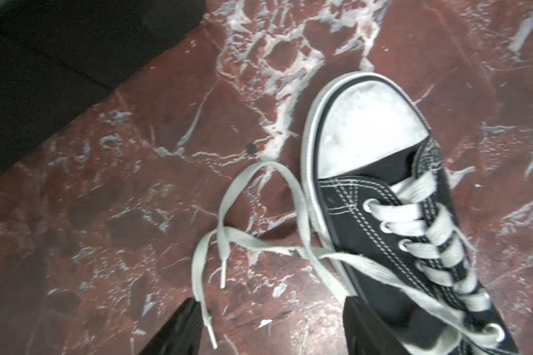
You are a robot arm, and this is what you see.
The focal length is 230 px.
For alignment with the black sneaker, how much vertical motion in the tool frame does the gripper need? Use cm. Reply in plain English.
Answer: In the eye-in-hand camera, the up/down gap between the gripper's aim and the black sneaker is 1.8cm up.
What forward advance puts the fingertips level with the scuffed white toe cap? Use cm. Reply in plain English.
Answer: Measured along the approach axis, the fingertips are short of the scuffed white toe cap by 7.3cm.
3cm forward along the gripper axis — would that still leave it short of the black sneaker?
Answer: Yes.
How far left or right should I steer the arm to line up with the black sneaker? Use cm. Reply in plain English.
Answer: The side offset from the fingertips to the black sneaker works out to 6.4cm right.
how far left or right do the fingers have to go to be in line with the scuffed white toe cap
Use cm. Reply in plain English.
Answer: The left-right offset of the scuffed white toe cap with respect to the end effector is 6.1cm right.
